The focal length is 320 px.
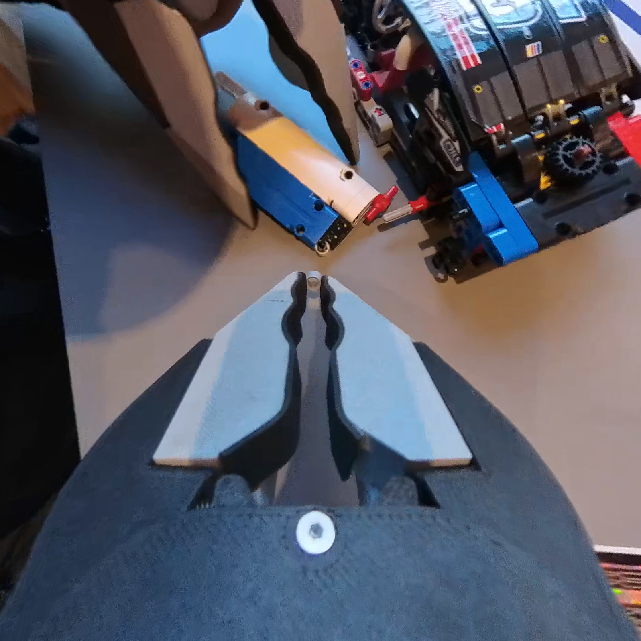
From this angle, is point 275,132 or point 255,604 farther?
point 275,132

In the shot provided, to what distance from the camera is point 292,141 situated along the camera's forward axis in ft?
0.579

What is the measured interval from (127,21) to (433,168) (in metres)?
0.151

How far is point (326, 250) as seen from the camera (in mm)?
181

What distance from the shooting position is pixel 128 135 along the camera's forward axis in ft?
0.678

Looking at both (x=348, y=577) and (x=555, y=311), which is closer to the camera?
(x=348, y=577)

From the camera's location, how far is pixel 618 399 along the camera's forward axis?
163 millimetres

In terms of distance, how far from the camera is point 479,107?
0.422 ft

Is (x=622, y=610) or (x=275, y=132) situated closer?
(x=622, y=610)

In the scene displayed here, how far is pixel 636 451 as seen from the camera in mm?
158

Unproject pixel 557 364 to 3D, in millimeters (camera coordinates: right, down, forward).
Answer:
(120, 21, 168)

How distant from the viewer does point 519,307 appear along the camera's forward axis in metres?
0.175

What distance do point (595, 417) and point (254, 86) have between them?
0.906ft

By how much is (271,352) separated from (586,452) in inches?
6.47

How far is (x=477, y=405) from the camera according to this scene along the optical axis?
0.255 ft

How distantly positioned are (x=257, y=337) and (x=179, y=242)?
12.5 cm

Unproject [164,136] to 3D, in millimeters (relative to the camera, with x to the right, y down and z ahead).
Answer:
(-103, -122, 206)

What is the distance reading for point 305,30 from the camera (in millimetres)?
140

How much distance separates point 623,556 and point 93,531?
208mm

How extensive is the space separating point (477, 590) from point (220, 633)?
0.112 feet

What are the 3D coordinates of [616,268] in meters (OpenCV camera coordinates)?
(0.159, -0.029, 0.177)
